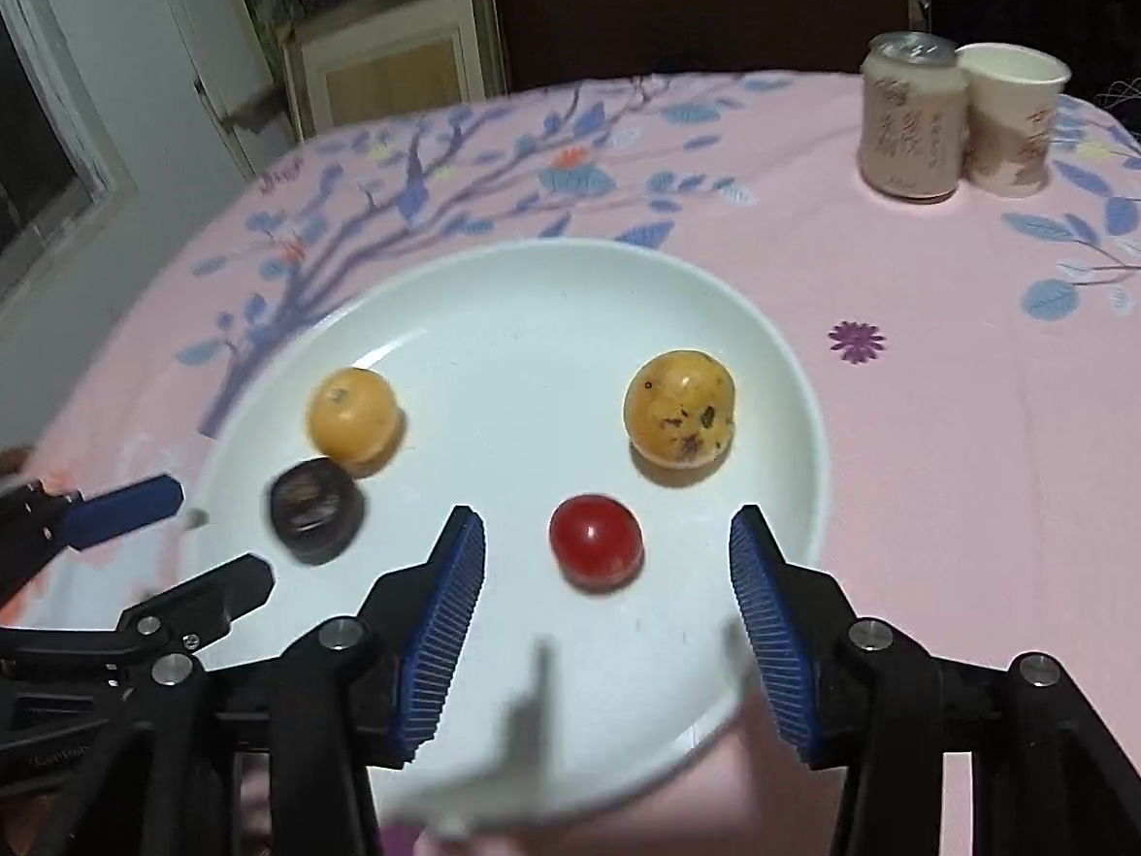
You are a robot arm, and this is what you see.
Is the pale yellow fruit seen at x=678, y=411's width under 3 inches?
Yes
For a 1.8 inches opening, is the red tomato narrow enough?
Yes
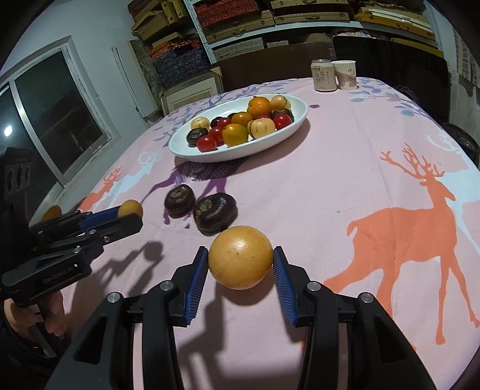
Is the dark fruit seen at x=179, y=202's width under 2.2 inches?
Yes
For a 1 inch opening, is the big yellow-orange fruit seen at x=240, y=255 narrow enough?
No
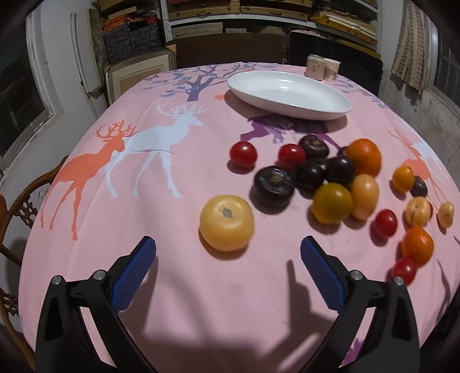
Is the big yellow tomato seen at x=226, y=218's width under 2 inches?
Yes
